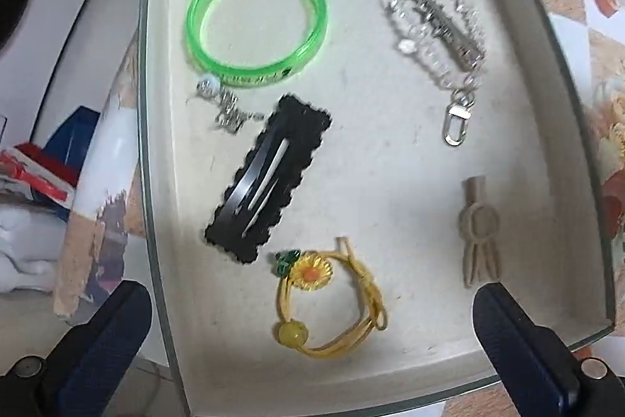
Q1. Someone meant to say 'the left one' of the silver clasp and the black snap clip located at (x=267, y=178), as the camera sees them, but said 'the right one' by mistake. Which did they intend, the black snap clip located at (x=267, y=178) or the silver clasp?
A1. the black snap clip

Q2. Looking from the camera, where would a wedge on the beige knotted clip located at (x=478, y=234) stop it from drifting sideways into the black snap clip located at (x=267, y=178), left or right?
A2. left

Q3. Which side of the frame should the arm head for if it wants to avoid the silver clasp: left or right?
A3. left

